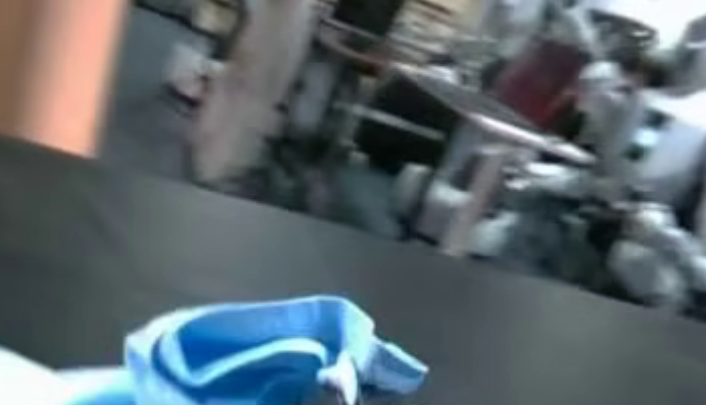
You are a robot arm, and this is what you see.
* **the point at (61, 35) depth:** 161.6 cm
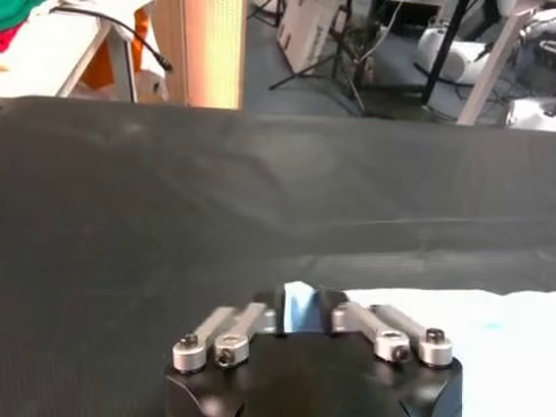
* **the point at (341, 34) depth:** 198.7 cm
